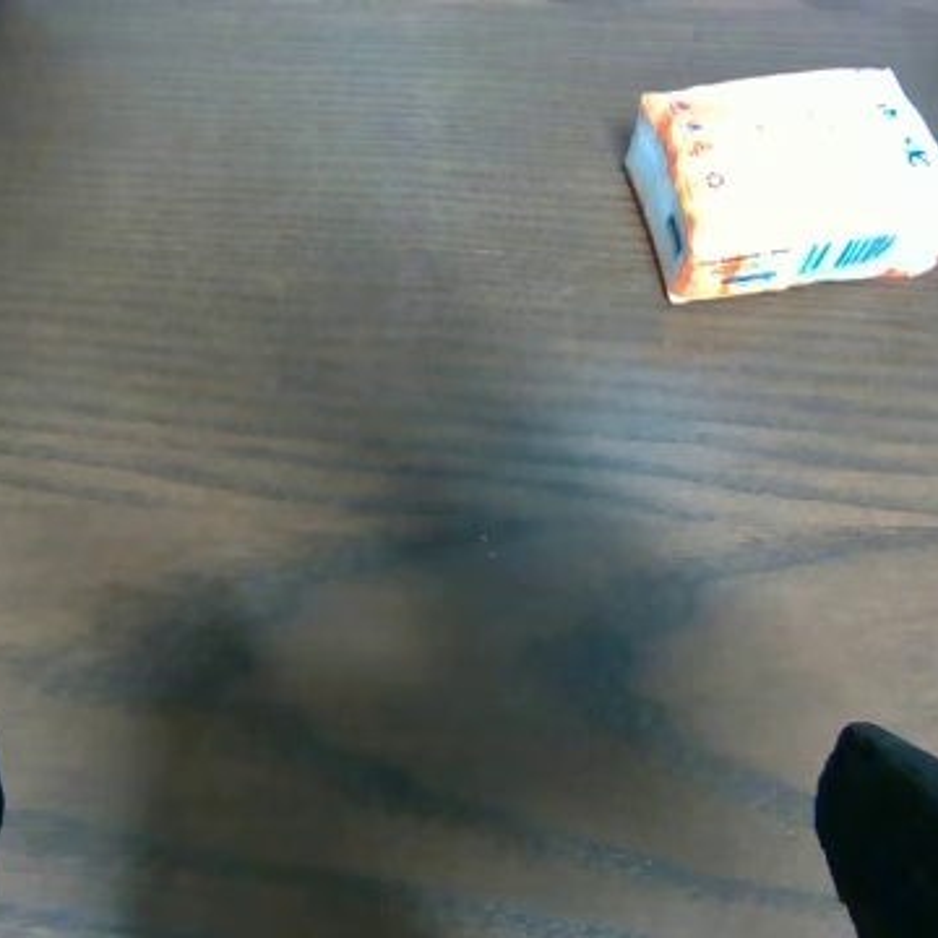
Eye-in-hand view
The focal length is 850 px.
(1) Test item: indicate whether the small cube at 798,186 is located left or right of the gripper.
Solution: Should be right.
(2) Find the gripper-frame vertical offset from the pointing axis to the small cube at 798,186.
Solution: Move the gripper 4.4 centimeters up.
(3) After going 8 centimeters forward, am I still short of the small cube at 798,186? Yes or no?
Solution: Yes.
